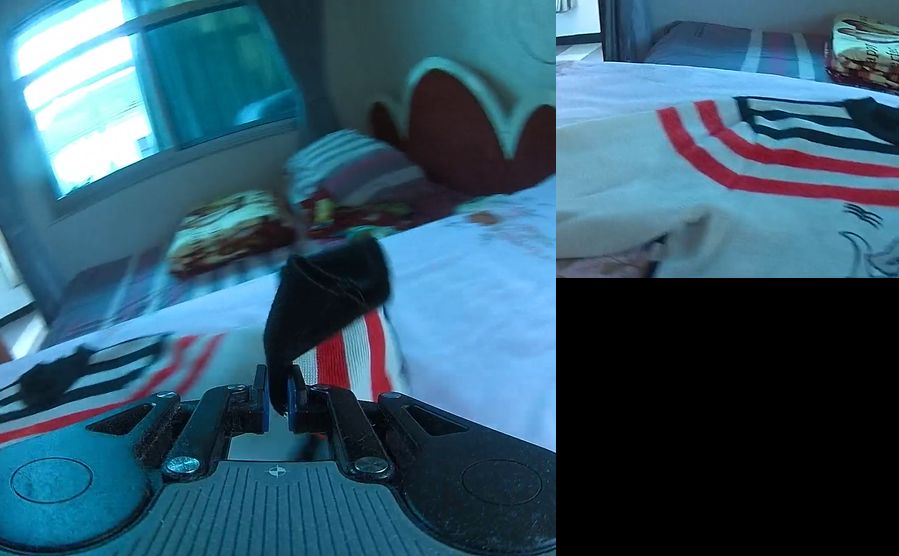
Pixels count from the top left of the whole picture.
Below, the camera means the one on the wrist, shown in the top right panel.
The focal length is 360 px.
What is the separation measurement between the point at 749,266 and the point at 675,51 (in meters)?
1.270

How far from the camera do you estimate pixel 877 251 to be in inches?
8.16

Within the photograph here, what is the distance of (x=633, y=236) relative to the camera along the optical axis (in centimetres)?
20.5

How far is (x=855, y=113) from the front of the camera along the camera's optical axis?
1.188 ft

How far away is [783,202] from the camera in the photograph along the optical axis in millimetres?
244

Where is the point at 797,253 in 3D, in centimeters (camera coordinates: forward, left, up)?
(20.4, -4.3, -6.9)

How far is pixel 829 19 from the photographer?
1636mm

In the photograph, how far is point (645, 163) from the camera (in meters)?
0.275

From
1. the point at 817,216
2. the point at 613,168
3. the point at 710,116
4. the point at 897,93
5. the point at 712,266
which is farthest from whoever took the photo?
the point at 897,93

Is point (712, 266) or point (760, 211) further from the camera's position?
point (760, 211)

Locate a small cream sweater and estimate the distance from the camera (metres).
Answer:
(764, 211), 0.234 metres

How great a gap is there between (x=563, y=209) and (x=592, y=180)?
1.91 inches

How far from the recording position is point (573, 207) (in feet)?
0.698

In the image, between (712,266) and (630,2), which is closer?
(712,266)

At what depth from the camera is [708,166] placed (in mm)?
275

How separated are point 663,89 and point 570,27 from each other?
10.626 ft

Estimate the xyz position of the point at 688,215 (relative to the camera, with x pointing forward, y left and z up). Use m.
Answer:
(0.219, 0.025, -0.048)

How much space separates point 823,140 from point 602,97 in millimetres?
245
